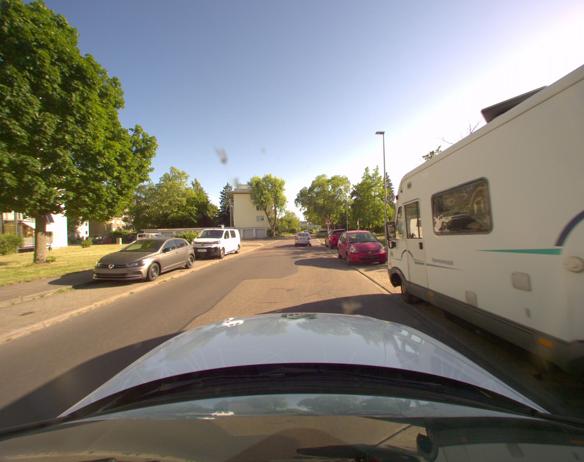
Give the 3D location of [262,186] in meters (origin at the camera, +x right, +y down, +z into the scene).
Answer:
(-7.85, -10.00, 51.68)

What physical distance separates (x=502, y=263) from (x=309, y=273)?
19.7 ft

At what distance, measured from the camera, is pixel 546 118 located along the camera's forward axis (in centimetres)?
177

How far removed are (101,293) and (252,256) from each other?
8927 millimetres

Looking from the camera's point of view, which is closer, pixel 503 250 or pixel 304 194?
pixel 503 250

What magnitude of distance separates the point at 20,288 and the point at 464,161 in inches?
431

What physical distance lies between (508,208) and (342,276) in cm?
564

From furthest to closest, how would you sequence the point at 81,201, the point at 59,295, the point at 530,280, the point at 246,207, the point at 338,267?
1. the point at 246,207
2. the point at 81,201
3. the point at 338,267
4. the point at 59,295
5. the point at 530,280

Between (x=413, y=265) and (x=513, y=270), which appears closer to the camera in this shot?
(x=513, y=270)

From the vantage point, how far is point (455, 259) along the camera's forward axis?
2898 millimetres

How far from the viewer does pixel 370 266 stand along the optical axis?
939 centimetres

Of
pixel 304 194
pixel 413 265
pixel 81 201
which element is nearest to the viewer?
pixel 413 265

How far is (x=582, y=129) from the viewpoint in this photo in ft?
5.07

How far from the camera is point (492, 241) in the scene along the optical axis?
91.7 inches

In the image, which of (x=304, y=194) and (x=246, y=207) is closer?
(x=304, y=194)

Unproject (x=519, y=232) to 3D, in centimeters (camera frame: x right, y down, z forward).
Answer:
(209, 3, 205)

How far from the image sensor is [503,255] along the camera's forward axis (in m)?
2.22

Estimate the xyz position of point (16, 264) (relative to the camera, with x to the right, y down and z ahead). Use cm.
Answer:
(-1496, 186, 1170)

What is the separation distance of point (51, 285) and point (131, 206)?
8.65m

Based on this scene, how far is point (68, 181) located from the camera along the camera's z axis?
30.6 ft

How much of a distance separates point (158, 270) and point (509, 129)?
936 centimetres

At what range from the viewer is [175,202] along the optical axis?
5150 cm

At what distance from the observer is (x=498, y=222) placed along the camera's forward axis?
225 centimetres
